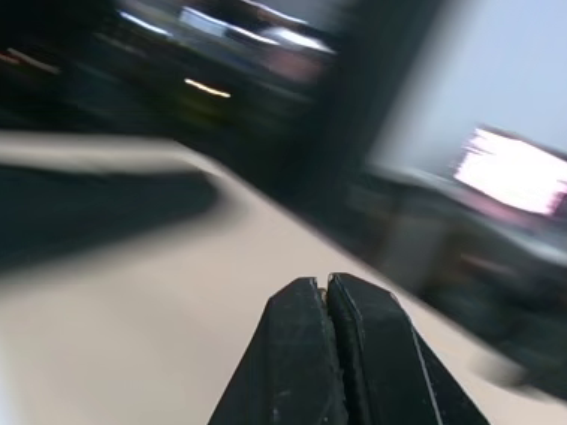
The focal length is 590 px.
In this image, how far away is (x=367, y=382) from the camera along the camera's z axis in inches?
2.59

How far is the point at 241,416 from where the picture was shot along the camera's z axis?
0.206ft

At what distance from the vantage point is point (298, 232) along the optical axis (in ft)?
2.587

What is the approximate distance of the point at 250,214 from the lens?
2.543 ft

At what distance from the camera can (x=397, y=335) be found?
2.94 inches

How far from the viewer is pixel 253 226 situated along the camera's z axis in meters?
0.747

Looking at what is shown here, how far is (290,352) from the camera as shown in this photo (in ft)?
0.228
